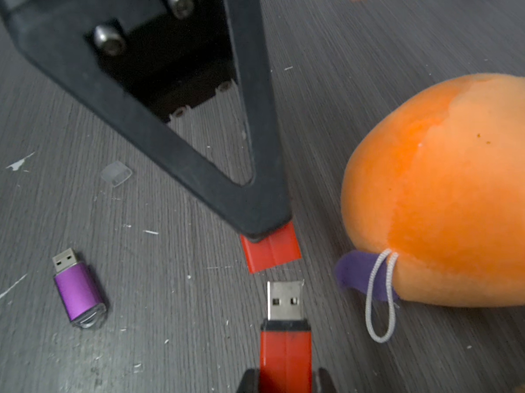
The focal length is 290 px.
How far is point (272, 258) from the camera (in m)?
0.090
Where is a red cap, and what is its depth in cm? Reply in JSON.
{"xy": [276, 250], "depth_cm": 9.0}
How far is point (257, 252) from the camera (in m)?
0.089
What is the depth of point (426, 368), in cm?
15.7
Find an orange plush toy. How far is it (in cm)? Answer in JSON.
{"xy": [480, 197], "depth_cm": 10.9}
